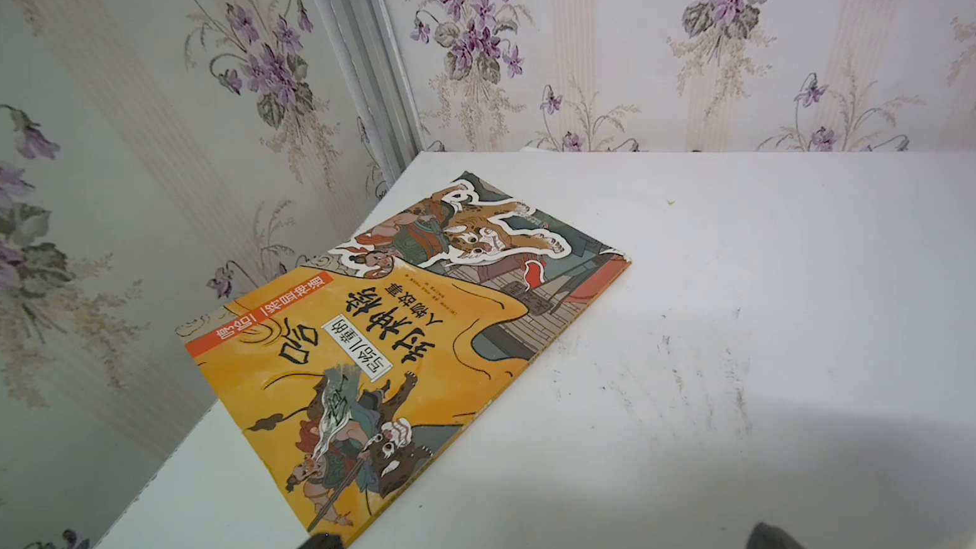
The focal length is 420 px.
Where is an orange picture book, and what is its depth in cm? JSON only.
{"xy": [357, 360], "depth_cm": 24.4}
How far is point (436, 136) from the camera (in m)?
0.479
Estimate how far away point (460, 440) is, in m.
0.216
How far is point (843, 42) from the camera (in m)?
0.345
